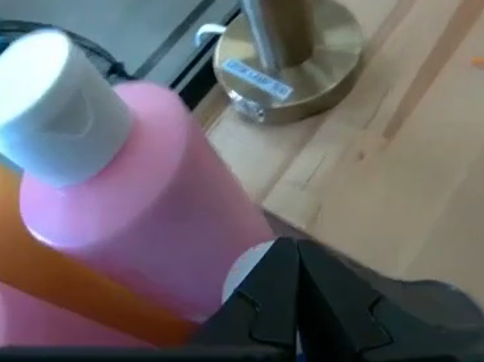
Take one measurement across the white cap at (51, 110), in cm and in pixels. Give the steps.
Actual size ≈ 2.6 cm
Opposite edges: (8, 158), (93, 66)
Size in pixels = √((93 − 8)² + (158 − 66)²) = 125 px
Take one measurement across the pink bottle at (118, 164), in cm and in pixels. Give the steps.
Actual size ≈ 4.6 cm
Opposite edges: (70, 255), (160, 88)
Size in pixels = √((160 − 70)² + (255 − 88)²) = 190 px
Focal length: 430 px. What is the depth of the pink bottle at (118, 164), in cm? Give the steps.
Distance = focal length × actual size / size in pixels = 430 × 4.6 / 190 = 10.4 cm
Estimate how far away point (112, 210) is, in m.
0.10
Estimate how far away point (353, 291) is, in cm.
7.6
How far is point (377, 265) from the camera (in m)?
0.21
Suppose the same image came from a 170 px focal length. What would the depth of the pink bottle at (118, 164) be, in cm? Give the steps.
Distance = focal length × actual size / size in pixels = 170 × 4.6 / 190 = 4.1 cm
